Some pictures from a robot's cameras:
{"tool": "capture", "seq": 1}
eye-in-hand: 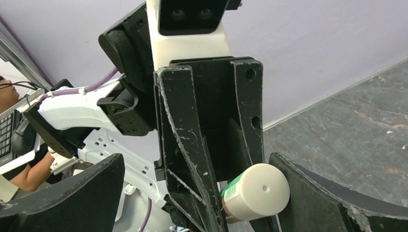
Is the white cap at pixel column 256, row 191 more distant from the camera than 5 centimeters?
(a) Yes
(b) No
a
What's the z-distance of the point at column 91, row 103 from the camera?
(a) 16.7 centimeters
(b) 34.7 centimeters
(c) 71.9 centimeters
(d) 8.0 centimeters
b
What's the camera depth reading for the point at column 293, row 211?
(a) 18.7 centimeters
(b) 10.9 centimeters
b
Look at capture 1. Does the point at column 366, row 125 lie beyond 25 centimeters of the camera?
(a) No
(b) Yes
b
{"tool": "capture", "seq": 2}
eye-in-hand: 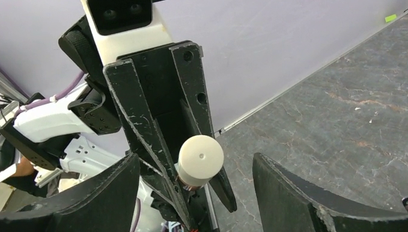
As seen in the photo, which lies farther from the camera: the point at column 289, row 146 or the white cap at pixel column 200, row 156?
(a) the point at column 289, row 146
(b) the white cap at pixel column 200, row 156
a
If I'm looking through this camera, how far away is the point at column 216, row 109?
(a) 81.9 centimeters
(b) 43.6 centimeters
a
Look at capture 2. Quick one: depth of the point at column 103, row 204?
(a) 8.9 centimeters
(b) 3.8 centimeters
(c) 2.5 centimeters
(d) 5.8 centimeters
a
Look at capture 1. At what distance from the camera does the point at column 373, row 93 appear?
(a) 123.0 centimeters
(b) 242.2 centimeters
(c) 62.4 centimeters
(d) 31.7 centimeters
c
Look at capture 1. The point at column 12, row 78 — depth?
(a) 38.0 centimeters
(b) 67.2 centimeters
b
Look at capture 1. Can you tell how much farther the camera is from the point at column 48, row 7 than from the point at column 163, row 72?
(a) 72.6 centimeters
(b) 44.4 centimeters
b
